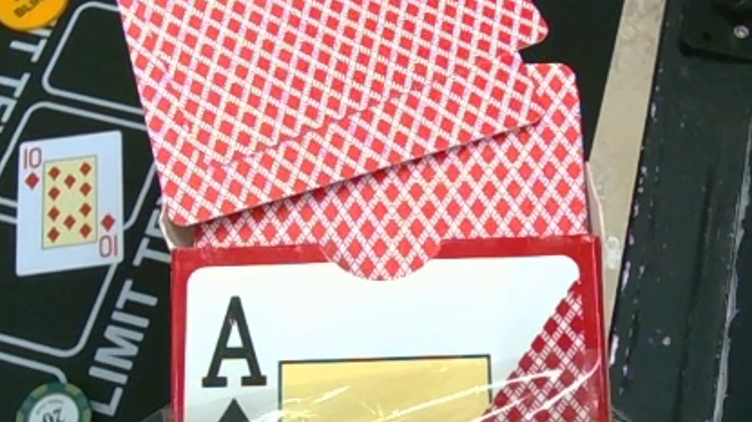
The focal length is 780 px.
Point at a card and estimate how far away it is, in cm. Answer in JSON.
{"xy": [67, 165], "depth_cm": 47.4}
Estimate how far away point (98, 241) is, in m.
0.46
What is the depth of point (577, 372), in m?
0.11
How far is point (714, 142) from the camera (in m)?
0.48
